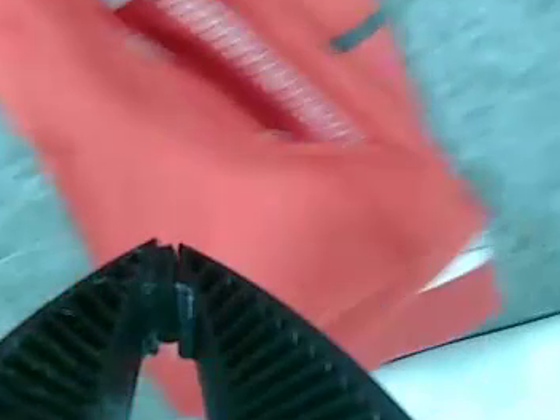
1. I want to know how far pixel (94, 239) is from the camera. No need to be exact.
Around 0.21 m
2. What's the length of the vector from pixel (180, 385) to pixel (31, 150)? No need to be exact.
Around 0.09 m
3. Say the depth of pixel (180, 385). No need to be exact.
Around 0.24 m
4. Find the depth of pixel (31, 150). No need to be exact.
Around 0.20 m
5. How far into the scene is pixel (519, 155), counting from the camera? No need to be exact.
Around 0.21 m
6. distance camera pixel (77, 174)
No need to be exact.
Around 0.20 m
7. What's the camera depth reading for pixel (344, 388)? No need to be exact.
Around 0.10 m
